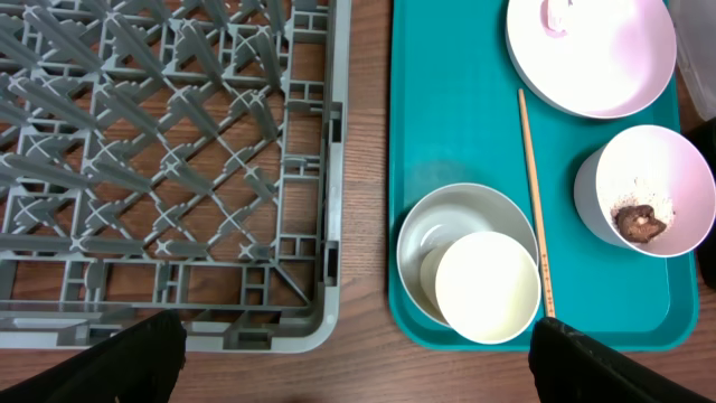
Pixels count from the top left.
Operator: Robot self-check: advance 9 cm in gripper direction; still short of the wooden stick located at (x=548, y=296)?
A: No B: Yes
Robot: B
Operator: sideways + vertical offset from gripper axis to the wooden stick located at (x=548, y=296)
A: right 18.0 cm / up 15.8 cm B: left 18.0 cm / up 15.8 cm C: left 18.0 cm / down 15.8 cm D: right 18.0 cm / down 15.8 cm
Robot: D
